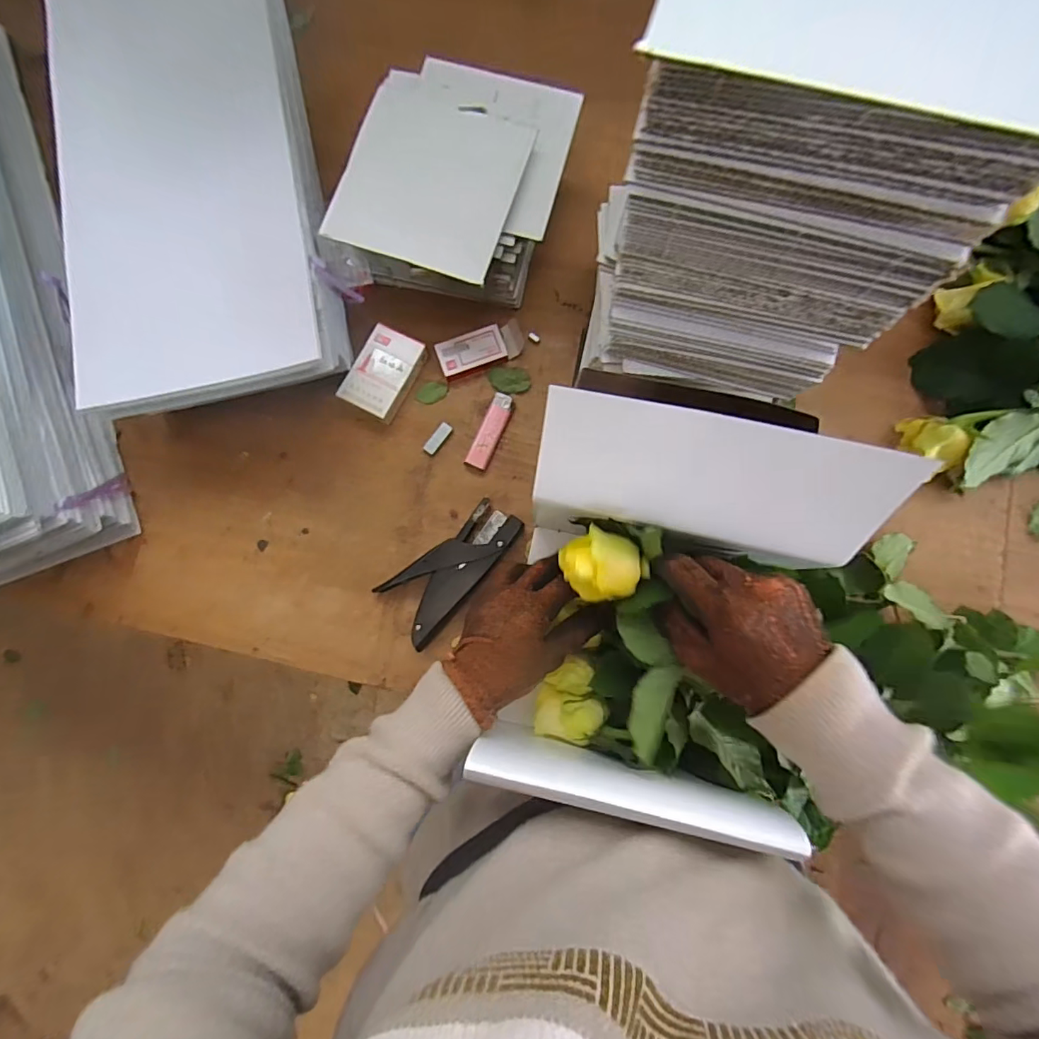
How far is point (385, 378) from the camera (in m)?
0.502
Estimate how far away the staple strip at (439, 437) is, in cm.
51.5
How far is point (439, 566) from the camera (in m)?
0.474
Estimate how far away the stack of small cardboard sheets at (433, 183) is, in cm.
50.2
